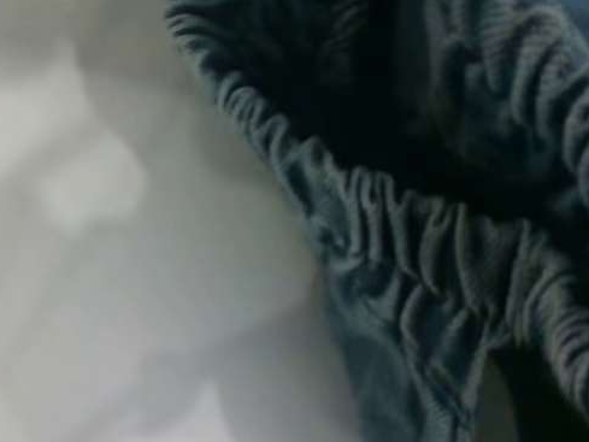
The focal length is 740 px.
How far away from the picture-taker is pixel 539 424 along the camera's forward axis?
0.096m

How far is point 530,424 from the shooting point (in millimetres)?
96

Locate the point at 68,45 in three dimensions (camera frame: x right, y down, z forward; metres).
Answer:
(-0.061, -0.047, 0.200)

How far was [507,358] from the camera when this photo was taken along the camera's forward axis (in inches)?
4.59

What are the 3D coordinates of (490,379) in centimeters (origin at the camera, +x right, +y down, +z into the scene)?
(3.0, 2.4, 11.3)

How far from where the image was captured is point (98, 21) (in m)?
0.203

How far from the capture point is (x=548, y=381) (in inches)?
4.24

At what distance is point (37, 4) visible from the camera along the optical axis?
0.194 meters

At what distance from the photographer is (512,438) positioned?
9.3cm

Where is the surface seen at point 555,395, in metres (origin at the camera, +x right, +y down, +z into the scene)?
(0.037, 0.025, 0.105)

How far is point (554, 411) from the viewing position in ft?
0.328

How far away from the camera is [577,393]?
105mm
